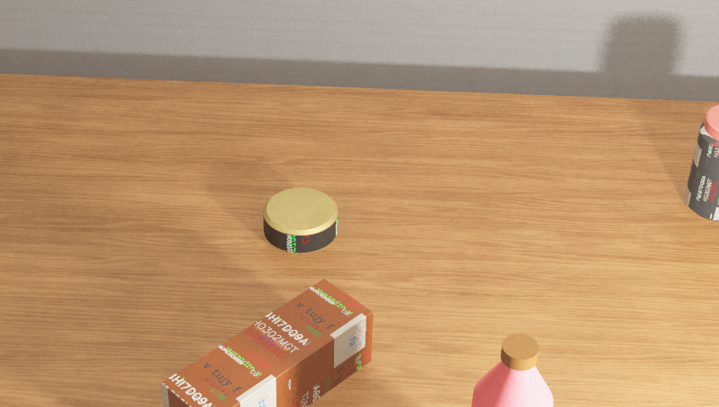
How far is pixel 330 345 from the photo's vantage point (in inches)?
47.94

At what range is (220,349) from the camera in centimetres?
120.1

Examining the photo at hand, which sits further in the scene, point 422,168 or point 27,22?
point 27,22

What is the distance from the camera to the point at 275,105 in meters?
1.652

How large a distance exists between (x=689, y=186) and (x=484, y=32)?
418 millimetres

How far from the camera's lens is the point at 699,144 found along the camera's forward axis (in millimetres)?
1449

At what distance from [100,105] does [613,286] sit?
0.702 metres

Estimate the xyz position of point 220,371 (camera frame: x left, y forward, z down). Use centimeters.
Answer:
(13.0, 117.9, 15.7)

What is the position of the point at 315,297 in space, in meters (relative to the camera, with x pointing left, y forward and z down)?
(0.044, 1.262, 0.094)

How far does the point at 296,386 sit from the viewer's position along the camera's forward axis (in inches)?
47.52

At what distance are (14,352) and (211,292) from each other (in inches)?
8.45

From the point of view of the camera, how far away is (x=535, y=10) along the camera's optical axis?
5.723ft

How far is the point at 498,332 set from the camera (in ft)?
4.356

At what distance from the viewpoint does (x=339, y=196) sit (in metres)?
1.504

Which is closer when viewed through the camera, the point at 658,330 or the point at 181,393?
the point at 181,393

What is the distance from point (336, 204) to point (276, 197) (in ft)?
0.224

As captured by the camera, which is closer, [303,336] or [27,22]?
[303,336]

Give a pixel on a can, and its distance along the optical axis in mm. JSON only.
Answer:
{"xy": [300, 220], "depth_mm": 1411}
